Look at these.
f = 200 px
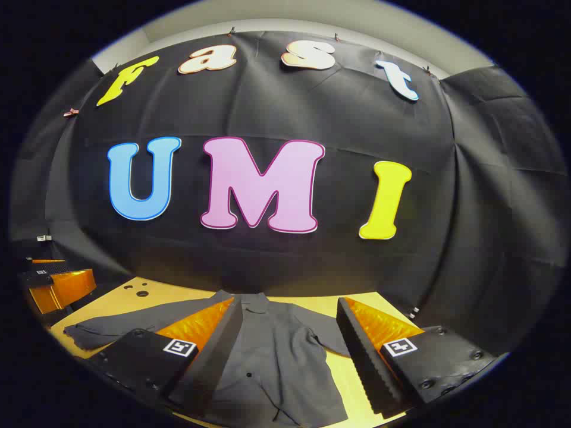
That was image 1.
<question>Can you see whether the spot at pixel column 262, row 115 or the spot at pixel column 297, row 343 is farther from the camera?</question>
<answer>I think the spot at pixel column 262, row 115.</answer>
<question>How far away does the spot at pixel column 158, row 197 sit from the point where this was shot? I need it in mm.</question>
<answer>About 499 millimeters.</answer>
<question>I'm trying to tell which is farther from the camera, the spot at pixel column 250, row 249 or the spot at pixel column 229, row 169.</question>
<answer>I think the spot at pixel column 250, row 249.</answer>
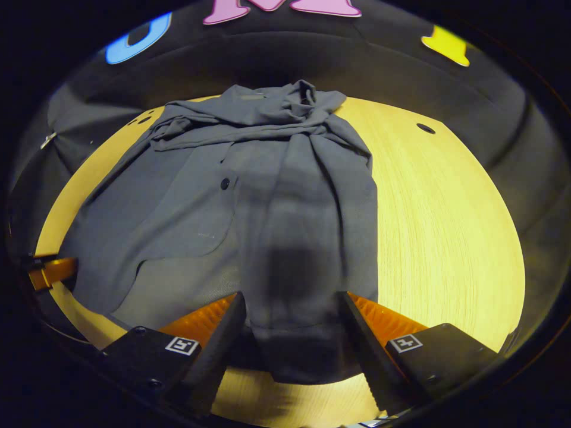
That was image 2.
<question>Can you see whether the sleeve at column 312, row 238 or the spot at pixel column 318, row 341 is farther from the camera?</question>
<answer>The sleeve at column 312, row 238 is the farther one.</answer>
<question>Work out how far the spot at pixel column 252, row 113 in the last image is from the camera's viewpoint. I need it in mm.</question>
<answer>Close to 275 millimeters.</answer>
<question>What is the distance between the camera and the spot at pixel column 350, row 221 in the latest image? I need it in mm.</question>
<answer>About 182 millimeters.</answer>
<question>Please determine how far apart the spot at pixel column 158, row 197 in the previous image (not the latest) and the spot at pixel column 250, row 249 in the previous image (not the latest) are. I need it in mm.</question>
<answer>approx 361 millimeters</answer>
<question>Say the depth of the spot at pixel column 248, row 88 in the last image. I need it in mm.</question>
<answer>About 454 millimeters.</answer>
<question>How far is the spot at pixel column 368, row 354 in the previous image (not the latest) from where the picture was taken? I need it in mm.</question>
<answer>59 millimeters from the camera.</answer>
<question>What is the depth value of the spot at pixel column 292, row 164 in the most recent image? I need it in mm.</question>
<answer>I'd say 238 millimeters.</answer>
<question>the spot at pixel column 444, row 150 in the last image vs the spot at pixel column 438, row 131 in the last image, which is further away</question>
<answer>That would be the spot at pixel column 438, row 131 in the last image.</answer>
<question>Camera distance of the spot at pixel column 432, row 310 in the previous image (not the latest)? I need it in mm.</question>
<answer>The camera is 580 millimeters from the spot at pixel column 432, row 310 in the previous image (not the latest).</answer>
